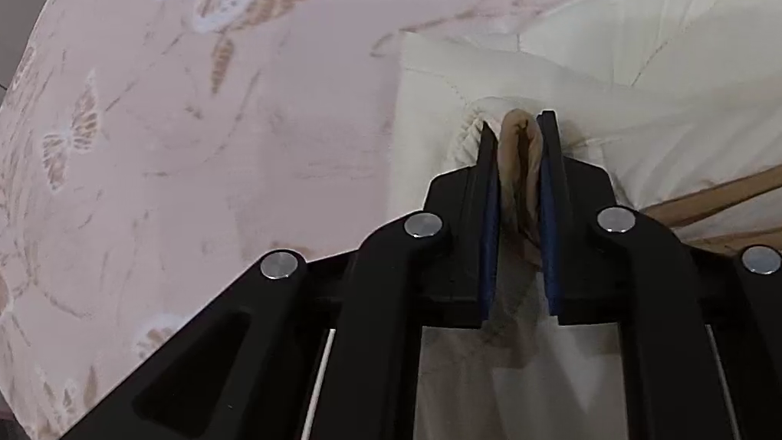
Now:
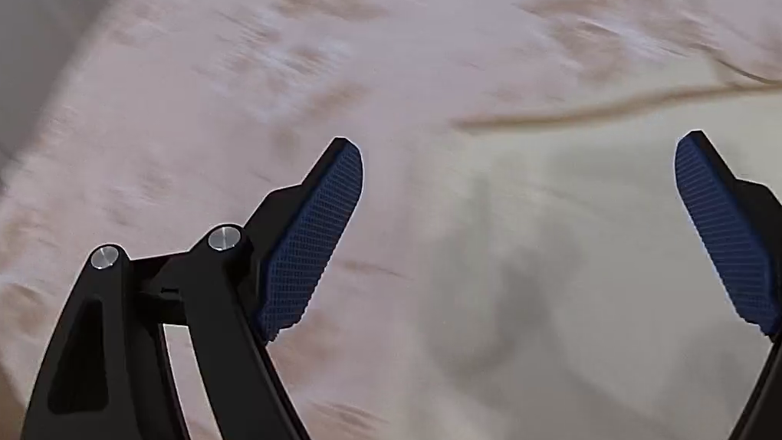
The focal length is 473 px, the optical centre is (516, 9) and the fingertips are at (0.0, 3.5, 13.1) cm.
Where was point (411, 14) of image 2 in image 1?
out of view
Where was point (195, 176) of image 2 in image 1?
[120, 110]
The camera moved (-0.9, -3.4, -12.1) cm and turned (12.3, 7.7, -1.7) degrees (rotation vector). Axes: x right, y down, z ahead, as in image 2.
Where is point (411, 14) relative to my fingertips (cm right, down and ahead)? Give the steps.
Match in image 1: out of view, so can't triangulate
Estimated depth ≈ 37.1 cm
Right of the camera ≈ -8.4 cm
Down from the camera ≈ 0.4 cm
Offset = (right, down, depth) - fingertips = (-8.4, 0.4, 37.1) - (0.0, 3.5, 13.1) = (-8.4, -3.1, 24.0) cm
Would the fingertips close on that exact spot? no
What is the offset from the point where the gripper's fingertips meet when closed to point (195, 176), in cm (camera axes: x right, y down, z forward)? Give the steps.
Match in image 1: (120, 110)
Lens distortion: too large to triangulate
Estimated depth ≈ 25.7 cm
Right of the camera ≈ -22.2 cm
Down from the camera ≈ 11.6 cm
Offset = (right, down, depth) - fingertips = (-22.2, 11.6, 25.7) - (0.0, 3.5, 13.1) = (-22.2, 8.1, 12.6) cm
Would the fingertips close on that exact spot? no
